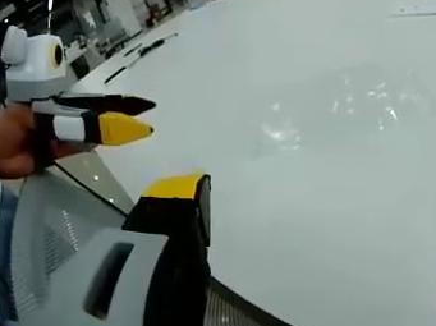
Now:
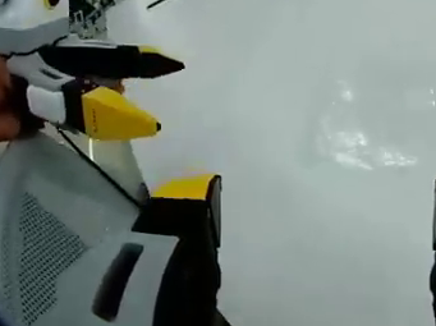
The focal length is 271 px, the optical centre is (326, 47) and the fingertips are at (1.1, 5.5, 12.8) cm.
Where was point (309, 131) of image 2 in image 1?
[265, 151]
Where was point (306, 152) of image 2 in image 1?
[266, 170]
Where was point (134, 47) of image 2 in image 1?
[118, 95]
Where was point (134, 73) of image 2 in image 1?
[124, 111]
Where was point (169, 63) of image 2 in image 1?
[144, 103]
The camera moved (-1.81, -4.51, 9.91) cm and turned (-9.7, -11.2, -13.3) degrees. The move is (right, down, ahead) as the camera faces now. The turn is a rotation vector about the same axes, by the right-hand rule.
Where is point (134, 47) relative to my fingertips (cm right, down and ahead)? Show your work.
In image 1: (118, 95)
Lens distortion: too large to triangulate
Estimated depth: about 20.6 cm
Right of the camera: about -17.8 cm
Down from the camera: about 0.0 cm
From the fingertips = (right, down, depth) - fingertips = (-17.8, 0.0, 20.6) - (1.1, 5.5, 12.8) = (-18.9, -5.5, 7.8) cm
Between the fingers? no
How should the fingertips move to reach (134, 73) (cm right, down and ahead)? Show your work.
In image 1: (124, 111)
Lens distortion: too large to triangulate
Estimated depth: about 20.5 cm
Right of the camera: about -17.7 cm
Down from the camera: about 2.4 cm
From the fingertips = (right, down, depth) - fingertips = (-17.7, 2.4, 20.5) - (1.1, 5.5, 12.8) = (-18.8, -3.1, 7.7) cm
Between the fingers? no
